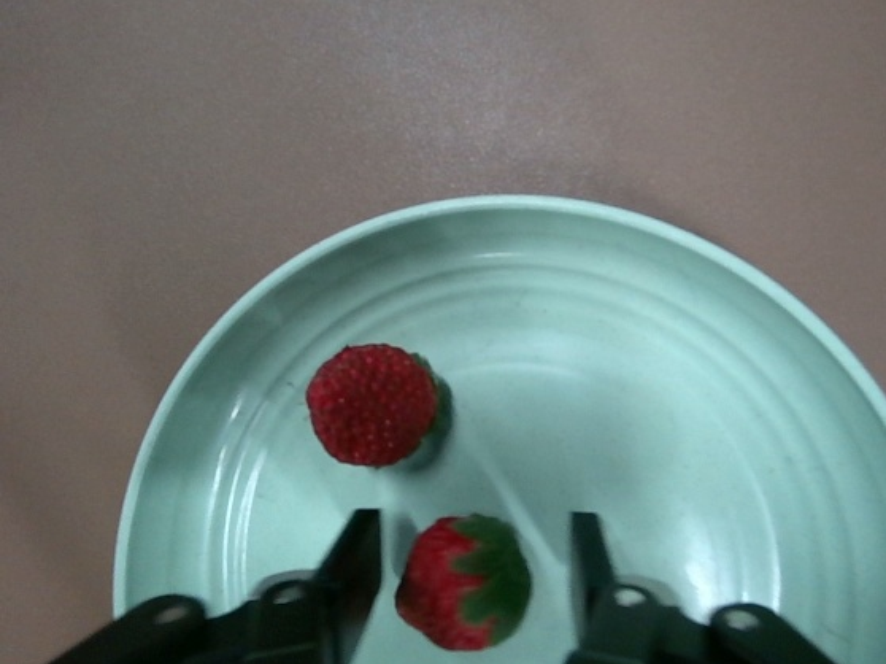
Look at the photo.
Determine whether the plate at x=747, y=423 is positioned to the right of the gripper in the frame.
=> yep
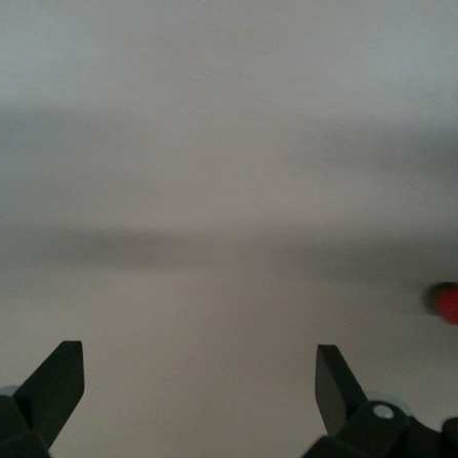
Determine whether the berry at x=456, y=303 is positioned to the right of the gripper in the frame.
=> yep
